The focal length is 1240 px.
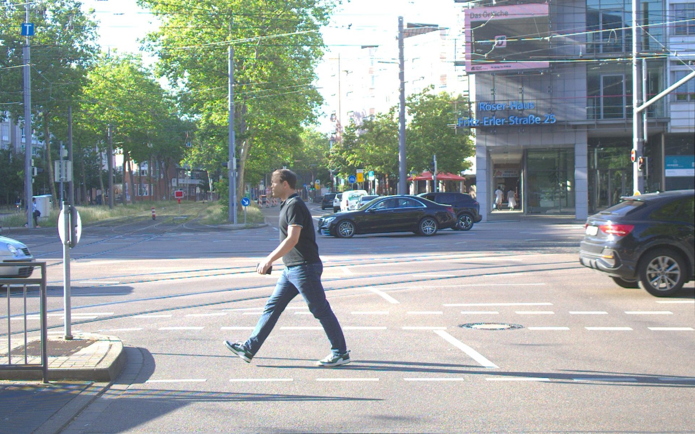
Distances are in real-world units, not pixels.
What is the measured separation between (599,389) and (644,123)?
178 feet

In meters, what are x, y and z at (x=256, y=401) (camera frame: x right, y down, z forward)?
(-0.67, 1.41, 9.32)

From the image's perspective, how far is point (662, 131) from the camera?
62121 millimetres

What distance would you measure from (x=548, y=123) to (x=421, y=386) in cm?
5362

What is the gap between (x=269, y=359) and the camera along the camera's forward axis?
36.4ft

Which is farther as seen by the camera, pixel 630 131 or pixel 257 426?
pixel 630 131

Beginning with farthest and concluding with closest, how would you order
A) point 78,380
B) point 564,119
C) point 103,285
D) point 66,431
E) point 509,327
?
point 564,119 → point 103,285 → point 509,327 → point 78,380 → point 66,431

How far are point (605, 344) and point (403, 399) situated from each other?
166 inches

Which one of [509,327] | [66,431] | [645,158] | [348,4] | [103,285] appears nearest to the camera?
[66,431]

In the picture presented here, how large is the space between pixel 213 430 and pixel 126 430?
0.57m

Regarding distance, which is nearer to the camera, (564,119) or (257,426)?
(257,426)

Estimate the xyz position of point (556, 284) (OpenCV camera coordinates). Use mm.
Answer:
(3480, 1170, 20458)

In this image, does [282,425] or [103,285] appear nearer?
[282,425]

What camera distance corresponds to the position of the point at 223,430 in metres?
8.26

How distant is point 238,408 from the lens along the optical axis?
887cm

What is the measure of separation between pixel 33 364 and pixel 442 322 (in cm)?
619

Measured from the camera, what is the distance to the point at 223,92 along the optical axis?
76543 millimetres

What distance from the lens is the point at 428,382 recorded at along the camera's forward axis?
401 inches

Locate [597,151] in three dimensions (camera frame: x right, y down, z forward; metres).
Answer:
(12.73, -3.07, 62.48)

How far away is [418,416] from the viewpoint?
8587mm

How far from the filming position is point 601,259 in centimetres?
1786

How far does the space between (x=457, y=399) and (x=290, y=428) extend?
1656 mm

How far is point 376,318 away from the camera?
15.5 metres
